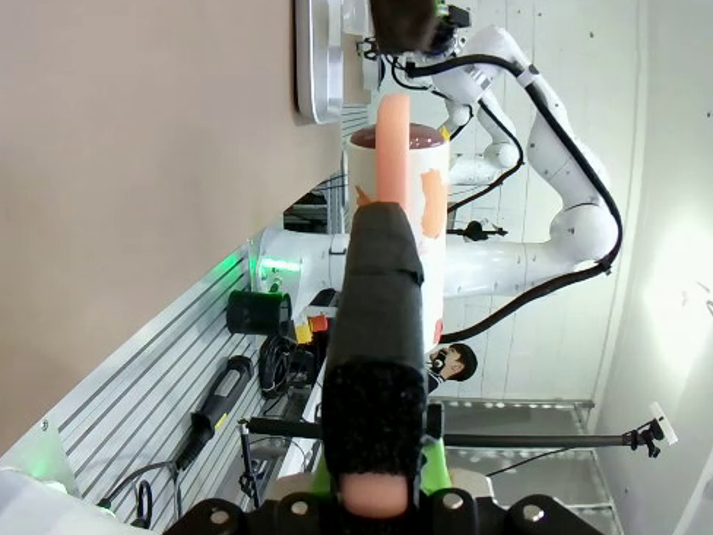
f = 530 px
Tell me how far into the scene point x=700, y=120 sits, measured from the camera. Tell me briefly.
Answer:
Somewhere near 2.65 m.
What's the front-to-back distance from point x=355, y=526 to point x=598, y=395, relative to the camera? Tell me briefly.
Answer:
Around 4.04 m deeper.
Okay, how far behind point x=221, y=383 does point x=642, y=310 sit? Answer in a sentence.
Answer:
Point x=642, y=310 is 2.61 m farther back.
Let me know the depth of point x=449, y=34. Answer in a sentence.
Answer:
It's about 0.85 m away.
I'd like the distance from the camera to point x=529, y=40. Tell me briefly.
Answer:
3.56 m or so.
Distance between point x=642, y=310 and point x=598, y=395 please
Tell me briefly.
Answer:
Around 1.03 m, point to point.
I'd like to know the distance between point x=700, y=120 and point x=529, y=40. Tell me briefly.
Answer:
About 1.45 m.
